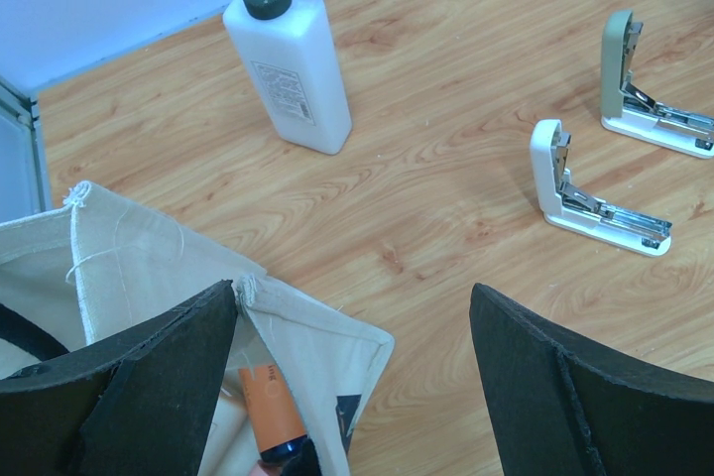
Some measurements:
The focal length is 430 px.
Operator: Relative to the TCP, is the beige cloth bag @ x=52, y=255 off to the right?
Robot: No.
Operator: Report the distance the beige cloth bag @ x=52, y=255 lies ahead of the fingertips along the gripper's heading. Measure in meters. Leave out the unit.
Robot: 0.030
